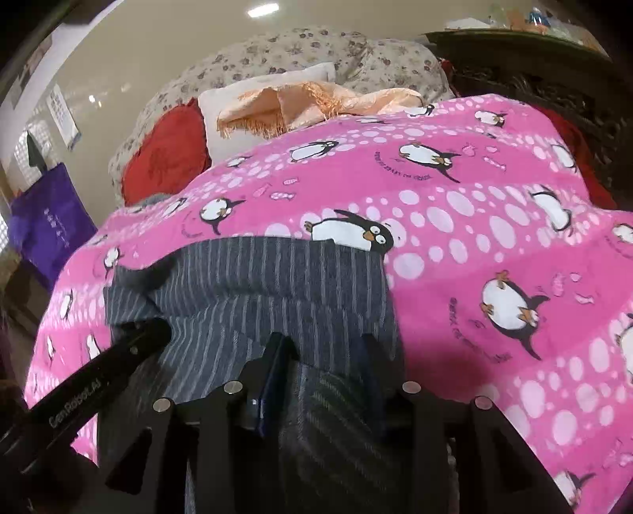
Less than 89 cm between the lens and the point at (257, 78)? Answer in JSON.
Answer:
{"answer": true}
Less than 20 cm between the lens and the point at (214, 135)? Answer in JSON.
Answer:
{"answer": false}
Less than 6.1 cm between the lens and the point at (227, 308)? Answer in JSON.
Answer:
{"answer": false}
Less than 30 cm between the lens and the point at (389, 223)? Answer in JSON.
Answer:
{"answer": true}
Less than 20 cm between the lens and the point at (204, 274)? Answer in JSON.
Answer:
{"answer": true}
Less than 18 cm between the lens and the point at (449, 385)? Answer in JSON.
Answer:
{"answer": true}
